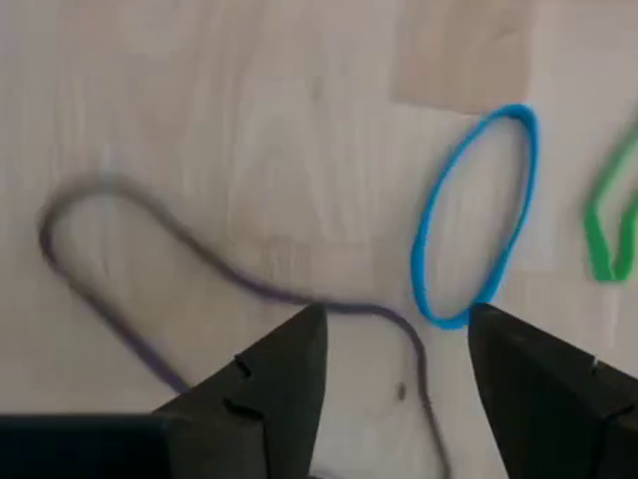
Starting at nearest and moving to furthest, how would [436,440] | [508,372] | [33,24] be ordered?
[508,372] → [33,24] → [436,440]

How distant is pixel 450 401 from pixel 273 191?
0.299 ft

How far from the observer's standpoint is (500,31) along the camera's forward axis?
0.150m

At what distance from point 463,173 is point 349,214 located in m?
0.041

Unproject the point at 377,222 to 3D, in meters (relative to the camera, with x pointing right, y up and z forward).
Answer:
(0.019, 0.005, 0.145)

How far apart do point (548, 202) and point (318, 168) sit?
3.23 inches

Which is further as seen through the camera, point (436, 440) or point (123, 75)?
point (436, 440)

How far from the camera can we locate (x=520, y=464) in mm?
79

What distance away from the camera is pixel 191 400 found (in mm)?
64

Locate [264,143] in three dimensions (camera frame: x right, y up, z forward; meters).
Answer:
(-0.016, 0.028, 0.138)

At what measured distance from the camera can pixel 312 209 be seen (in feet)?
0.463

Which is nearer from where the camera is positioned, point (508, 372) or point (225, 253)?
point (508, 372)

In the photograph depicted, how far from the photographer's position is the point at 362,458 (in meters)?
0.147

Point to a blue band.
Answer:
(476, 218)

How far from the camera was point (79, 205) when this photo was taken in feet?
0.427

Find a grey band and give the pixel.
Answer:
(167, 291)

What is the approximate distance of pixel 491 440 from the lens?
0.154 m

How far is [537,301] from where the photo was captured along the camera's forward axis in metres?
0.156

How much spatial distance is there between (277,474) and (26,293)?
9.8 centimetres
